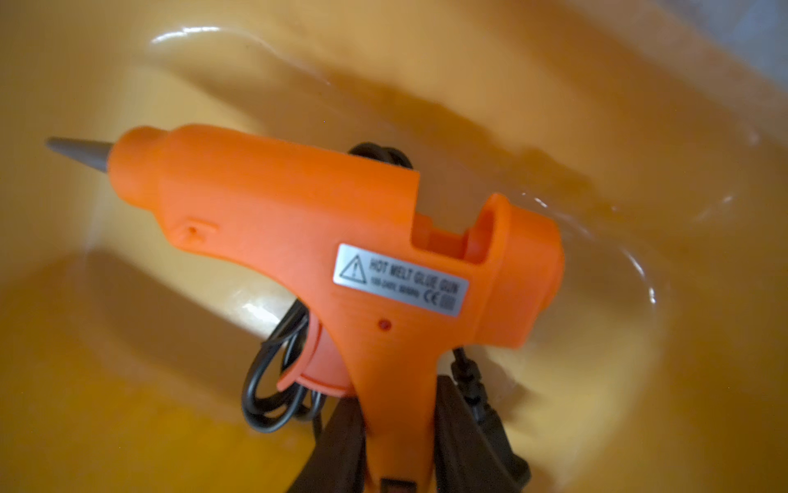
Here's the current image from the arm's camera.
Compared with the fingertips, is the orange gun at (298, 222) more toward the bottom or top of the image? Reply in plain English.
The orange gun at (298, 222) is nearer the top of the image than the fingertips.
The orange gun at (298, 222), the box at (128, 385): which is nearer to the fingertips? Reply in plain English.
Looking at the orange gun at (298, 222) and the box at (128, 385), the one closer to the robot's fingers is the orange gun.
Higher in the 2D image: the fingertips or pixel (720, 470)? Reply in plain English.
In the 2D image, the fingertips appear higher than pixel (720, 470).
